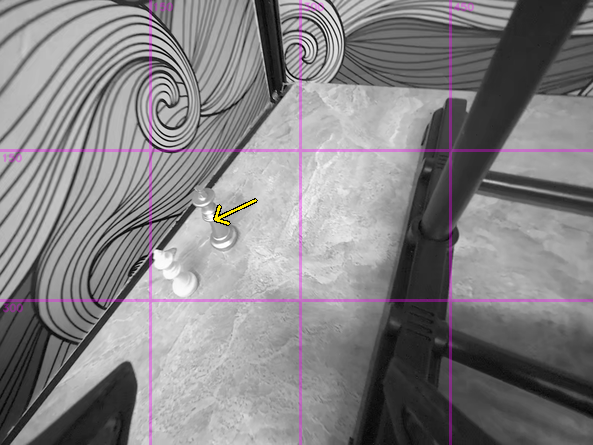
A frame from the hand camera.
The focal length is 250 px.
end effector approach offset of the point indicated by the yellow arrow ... 174 millimeters
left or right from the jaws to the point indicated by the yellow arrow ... Left
